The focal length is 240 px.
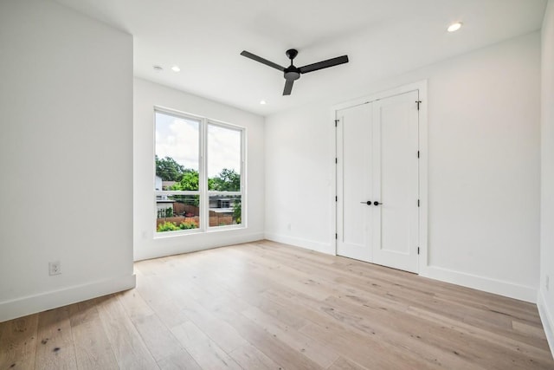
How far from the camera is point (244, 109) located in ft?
16.8

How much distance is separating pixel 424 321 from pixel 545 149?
1.89m

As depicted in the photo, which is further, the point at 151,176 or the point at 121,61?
the point at 151,176

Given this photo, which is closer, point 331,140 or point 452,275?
point 452,275

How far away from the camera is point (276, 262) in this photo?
12.2 feet

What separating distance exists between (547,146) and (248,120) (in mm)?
4454

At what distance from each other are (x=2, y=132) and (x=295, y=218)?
4.07m

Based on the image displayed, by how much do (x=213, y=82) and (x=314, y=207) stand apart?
9.07ft

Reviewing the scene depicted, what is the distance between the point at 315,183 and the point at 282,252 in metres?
1.41

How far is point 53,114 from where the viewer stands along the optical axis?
227 centimetres

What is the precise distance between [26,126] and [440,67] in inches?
178

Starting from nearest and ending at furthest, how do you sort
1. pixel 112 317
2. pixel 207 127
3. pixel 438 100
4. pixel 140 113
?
1. pixel 112 317
2. pixel 438 100
3. pixel 140 113
4. pixel 207 127

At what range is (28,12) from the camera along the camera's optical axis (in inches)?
85.2

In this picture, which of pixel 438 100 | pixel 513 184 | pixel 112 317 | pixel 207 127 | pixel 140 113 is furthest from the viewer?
pixel 207 127

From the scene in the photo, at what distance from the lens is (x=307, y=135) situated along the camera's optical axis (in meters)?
4.71

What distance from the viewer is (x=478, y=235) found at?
2809 mm

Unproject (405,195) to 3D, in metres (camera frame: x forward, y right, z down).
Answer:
(3.41, 1.80, 0.15)

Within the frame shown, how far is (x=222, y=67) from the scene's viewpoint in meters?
3.33

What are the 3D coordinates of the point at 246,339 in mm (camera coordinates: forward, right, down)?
(1816, -230, 1151)

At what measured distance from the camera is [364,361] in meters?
1.59

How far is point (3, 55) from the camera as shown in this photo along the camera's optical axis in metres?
2.06

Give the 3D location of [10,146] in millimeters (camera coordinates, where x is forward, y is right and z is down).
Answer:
(2072, -2269, -332)

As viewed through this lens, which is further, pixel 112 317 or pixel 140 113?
pixel 140 113
